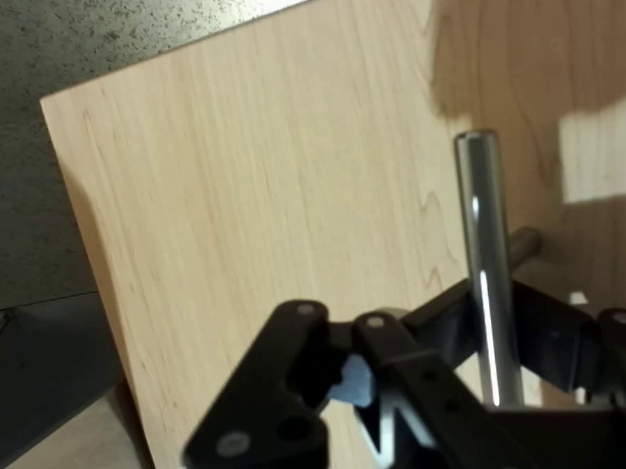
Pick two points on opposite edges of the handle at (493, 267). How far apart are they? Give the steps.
True span ≈ 1.1 cm
Endpoints: (469, 271), (510, 266)
Apparent span = √((510 - 469)² + (271 - 266)²) = 41 px
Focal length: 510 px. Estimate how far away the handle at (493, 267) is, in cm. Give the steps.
Distance = focal length · true span / apparent span = 510 · 1.1 / 41 = 13.7 cm
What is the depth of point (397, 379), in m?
0.098
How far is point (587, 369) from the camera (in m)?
0.098
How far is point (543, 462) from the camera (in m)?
0.073
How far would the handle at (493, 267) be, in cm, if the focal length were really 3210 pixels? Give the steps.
Distance = focal length · true span / apparent span = 3210 · 1.1 / 41 = 86.1 cm
